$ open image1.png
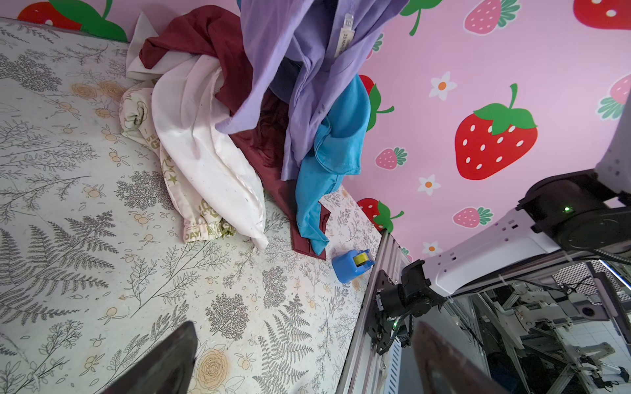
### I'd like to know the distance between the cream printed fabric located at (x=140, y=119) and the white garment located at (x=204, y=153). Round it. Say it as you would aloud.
twelve centimetres

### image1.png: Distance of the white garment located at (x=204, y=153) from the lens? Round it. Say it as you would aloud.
thirty-one centimetres

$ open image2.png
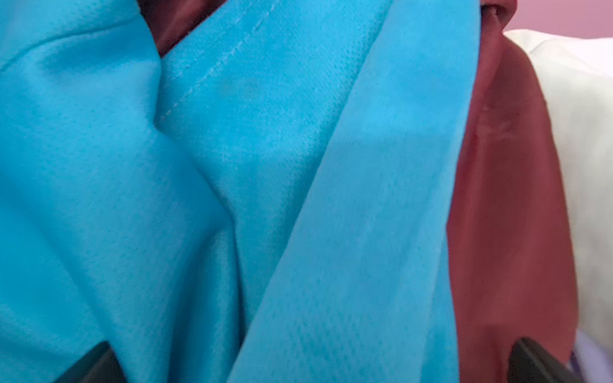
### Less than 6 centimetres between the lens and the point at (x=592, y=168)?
no

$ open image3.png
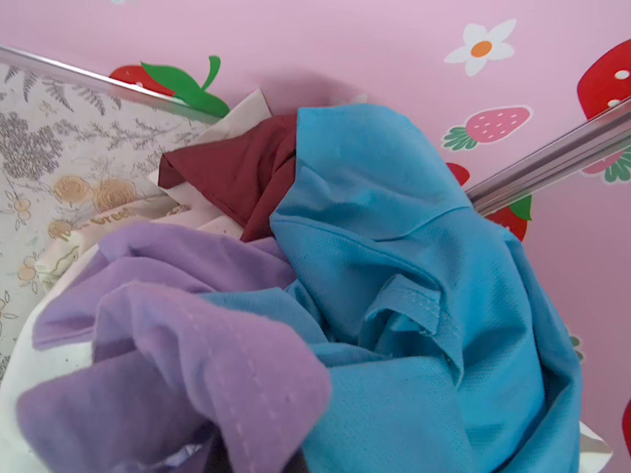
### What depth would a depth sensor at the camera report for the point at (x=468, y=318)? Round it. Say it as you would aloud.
twenty-two centimetres

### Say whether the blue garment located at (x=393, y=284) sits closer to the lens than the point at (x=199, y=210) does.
yes

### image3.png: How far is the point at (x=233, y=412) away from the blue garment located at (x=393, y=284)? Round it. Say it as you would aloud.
fourteen centimetres

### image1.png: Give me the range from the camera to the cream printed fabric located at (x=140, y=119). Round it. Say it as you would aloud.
thirty-three centimetres

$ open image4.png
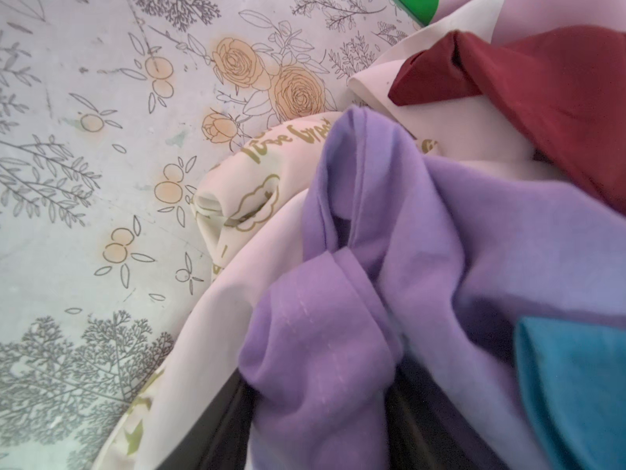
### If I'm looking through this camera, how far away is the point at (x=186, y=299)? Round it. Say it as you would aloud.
fourteen centimetres

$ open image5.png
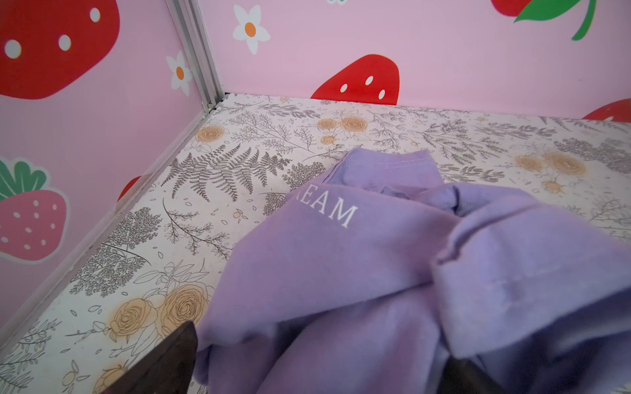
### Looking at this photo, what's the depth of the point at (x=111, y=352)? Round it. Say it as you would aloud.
sixteen centimetres

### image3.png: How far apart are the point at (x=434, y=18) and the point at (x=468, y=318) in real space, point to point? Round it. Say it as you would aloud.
twenty-seven centimetres

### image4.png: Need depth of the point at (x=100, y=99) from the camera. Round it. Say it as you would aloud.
thirteen centimetres

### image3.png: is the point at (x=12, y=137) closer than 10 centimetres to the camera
no

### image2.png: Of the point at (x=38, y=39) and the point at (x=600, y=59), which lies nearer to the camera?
the point at (x=38, y=39)

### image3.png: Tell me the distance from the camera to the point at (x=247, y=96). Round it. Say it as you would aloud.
forty-three centimetres

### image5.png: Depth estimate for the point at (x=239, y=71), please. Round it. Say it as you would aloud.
thirty-eight centimetres

